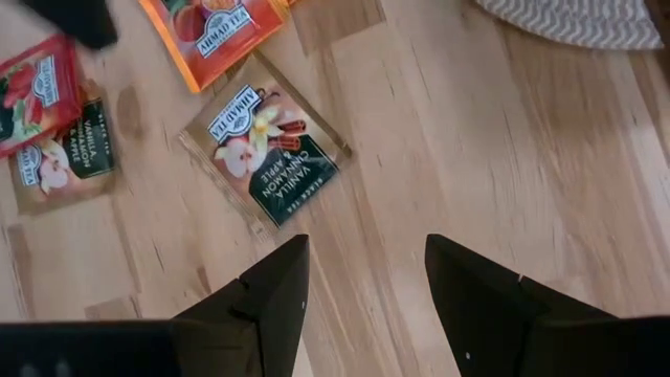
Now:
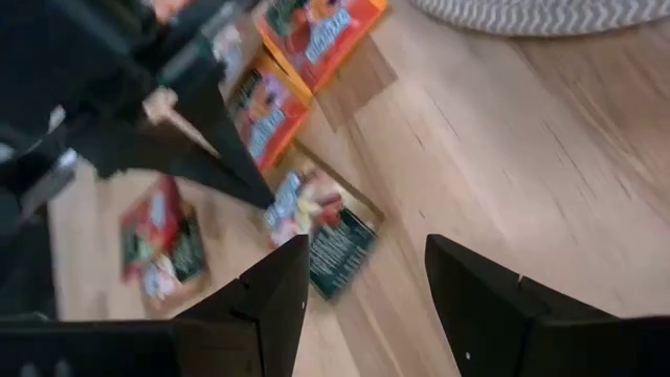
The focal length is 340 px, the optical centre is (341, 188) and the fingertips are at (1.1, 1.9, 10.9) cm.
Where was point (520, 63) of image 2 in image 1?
[500, 48]
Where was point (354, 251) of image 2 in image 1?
[314, 182]
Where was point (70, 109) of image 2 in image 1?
out of view
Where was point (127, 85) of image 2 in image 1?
out of view
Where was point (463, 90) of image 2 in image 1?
[445, 55]
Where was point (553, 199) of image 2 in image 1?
[490, 173]
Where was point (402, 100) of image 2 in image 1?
[385, 44]
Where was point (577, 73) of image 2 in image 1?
[538, 73]
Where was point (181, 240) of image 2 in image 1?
[83, 129]
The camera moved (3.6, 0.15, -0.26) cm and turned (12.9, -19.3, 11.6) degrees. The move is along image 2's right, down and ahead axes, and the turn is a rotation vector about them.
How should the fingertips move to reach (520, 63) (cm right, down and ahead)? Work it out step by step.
Match in image 1: (500, 48)
Lens distortion: small
Corrected for the turn = (500, 48) rotated by (-12.9, 19.3, -11.6) degrees = (617, 65)
Shift in x = 617 - 520 = 97 px
Pixels from centre = 617 - 341 = 276 px
Depth = (focal length × move right - pixels from centre × move ahead) / shift = (340 × 3.6 - 276 × (-0.26)) / 97 = (1224 - (-71.76)) / 97 = 1295.76 / 97 = 13.4 cm
Right of the camera = (x - centre x) × depth / focal length = (520 - 341) × 13.4 / 340 = 7.1 cm
Down from the camera = (y - centre y) × depth / focal length = (63 - 188) × 13.4 / 340 = -4.9 cm
Offset = (right, down, depth) - fingertips = (7.1, -4.9, 13.4) - (1.1, 1.9, 10.9) = (6.0, -6.8, 2.5) cm
Between the fingers? no
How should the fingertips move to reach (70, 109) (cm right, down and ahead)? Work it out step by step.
Match in image 1: out of view, so can't triangulate
Estimated depth ≈ 13.4 cm
Right of the camera = (x - centre x) × depth / focal length = (70 - 341) × 13.4 / 340 = -10.7 cm
Down from the camera = (y - centre y) × depth / focal length = (109 - 188) × 13.4 / 340 = -3.1 cm
Offset = (right, down, depth) - fingertips = (-10.7, -3.1, 13.4) - (1.1, 1.9, 10.9) = (-11.8, -5.0, 2.5) cm
Between the fingers? no
